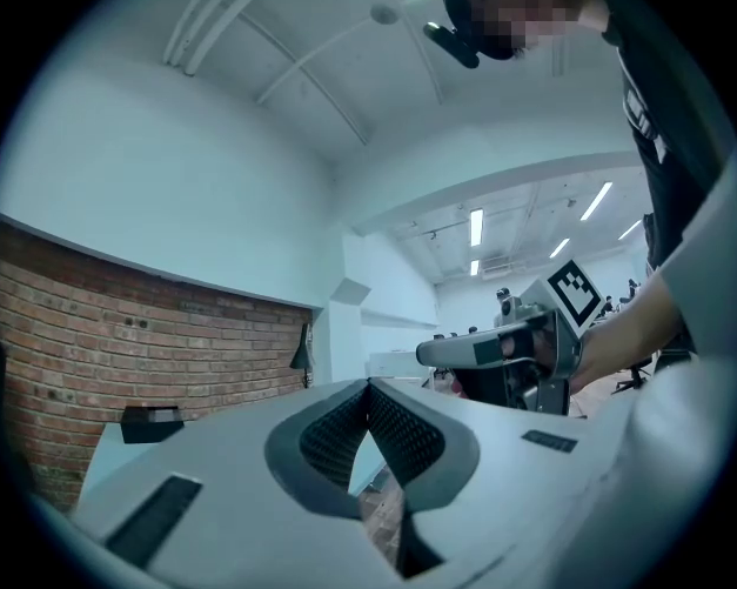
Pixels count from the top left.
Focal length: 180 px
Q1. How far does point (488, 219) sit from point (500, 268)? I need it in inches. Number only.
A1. 104.8

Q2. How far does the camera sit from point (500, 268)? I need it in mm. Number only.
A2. 4836

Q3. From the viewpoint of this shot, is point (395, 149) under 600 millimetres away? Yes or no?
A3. No

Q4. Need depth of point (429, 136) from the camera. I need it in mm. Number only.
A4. 1207

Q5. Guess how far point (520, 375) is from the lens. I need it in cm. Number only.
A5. 14.2

